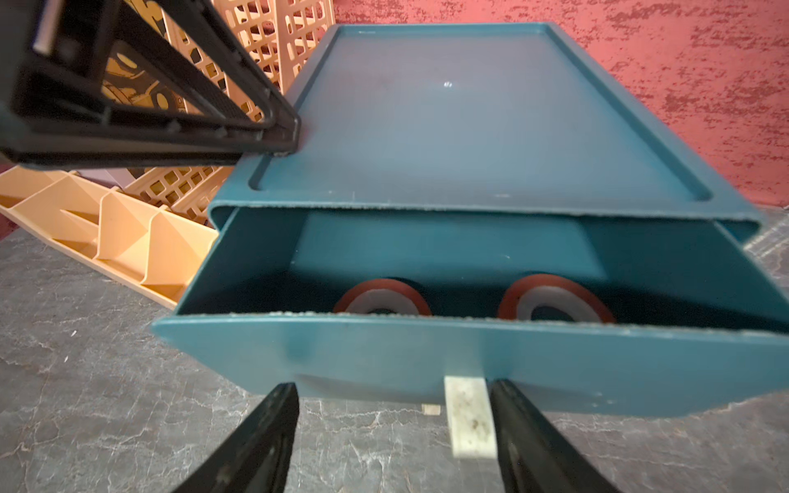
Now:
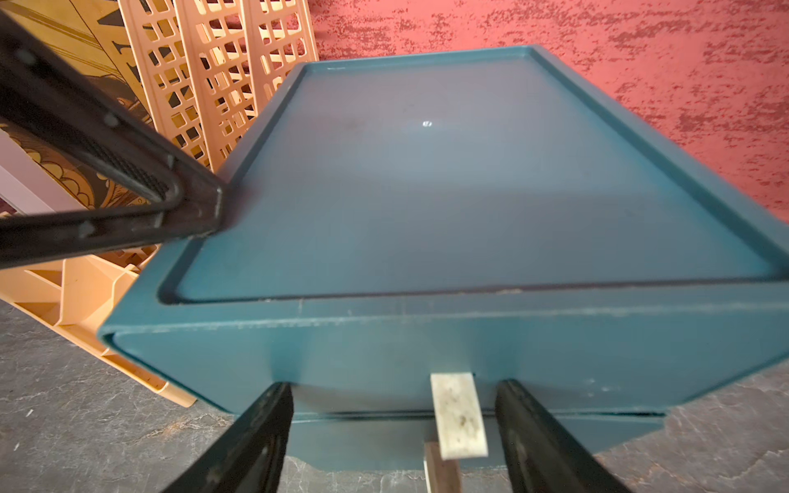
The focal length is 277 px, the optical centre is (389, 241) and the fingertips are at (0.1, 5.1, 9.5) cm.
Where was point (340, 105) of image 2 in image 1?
[371, 64]
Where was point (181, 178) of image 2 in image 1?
[274, 107]
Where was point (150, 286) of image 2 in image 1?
[242, 179]
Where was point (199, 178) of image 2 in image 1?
[283, 109]
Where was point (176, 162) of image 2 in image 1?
[271, 95]
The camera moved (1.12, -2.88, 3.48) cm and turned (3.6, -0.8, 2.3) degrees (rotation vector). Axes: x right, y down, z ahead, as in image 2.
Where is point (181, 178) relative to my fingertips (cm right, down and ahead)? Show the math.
Match in image 1: (274, 107)
Lens distortion: small
Without the rotation = (274, 107) rotated by (-3.6, 0.8, -2.3) degrees = (277, 133)
Parallax in x = 277 - 181 = 96 px
Pixels from centre = 277 - 389 = -112 px
Depth = (focal length * move right - pixels from centre * move ahead) / parallax = (277 * 1.12 - (-112) * 3.48) / 96 = (310.24 - (-389.76)) / 96 = 700 / 96 = 7.3 cm
Right of the camera ≈ -5.5 cm
Down from the camera ≈ -1.5 cm
Offset = (right, down, depth) - fingertips = (-5.5, -1.5, 7.3) - (0.1, 5.1, 9.5) = (-5.6, -6.6, -2.2) cm
Is that point where the fingertips would close? no
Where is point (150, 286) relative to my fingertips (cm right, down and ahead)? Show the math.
Match in image 1: (242, 179)
Lens distortion: small
Without the rotation = (242, 179) rotated by (-3.6, 0.8, -2.3) degrees = (247, 203)
Parallax in x = 247 - 150 = 97 px
Pixels from centre = 247 - 389 = -142 px
Depth = (focal length * move right - pixels from centre * move ahead) / parallax = (277 * 1.12 - (-142) * 3.48) / 97 = (310.24 - (-494.16)) / 97 = 804.4 / 97 = 8.3 cm
Right of the camera = (x - centre x) * depth / focal length = (150 - 389) * 8.3 / 277 = -7.2 cm
Down from the camera = (y - centre y) * depth / focal length = (286 - 241) * 8.3 / 277 = 1.3 cm
Offset = (right, down, depth) - fingertips = (-7.2, 1.3, 8.3) - (0.1, 5.1, 9.5) = (-7.3, -3.8, -1.2) cm
Is that point where the fingertips would close? no
